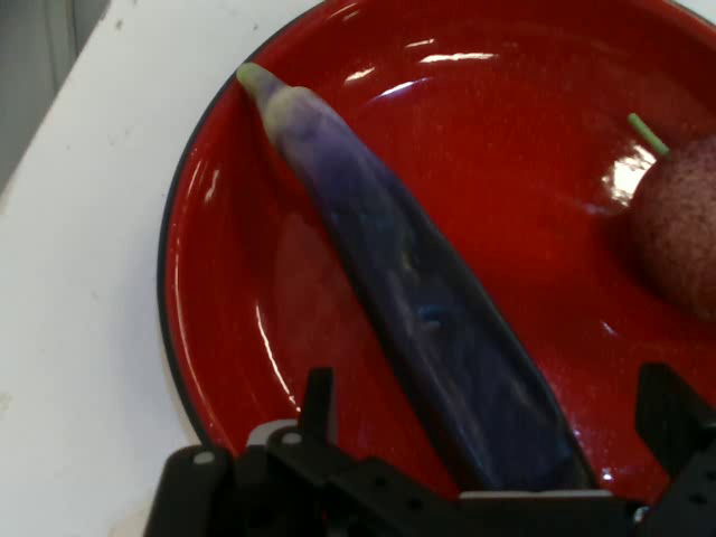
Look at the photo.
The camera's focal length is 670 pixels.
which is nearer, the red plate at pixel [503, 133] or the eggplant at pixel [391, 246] the eggplant
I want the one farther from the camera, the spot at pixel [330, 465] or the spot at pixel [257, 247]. the spot at pixel [257, 247]
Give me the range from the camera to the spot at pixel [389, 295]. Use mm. 217 millimetres
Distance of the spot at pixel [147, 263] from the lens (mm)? 277 millimetres
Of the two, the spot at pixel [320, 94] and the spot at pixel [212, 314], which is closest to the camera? the spot at pixel [212, 314]
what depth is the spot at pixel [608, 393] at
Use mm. 246 millimetres
